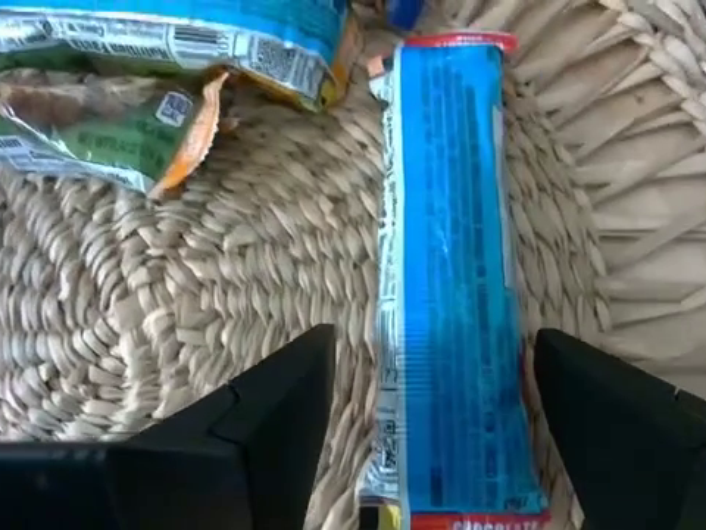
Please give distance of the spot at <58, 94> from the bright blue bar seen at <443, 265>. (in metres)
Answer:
0.119
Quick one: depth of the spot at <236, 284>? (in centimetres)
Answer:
13.9
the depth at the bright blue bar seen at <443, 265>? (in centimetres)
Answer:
10.4
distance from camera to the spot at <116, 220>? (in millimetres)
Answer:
154
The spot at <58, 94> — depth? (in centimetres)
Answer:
14.1
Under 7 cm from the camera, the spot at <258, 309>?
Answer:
no
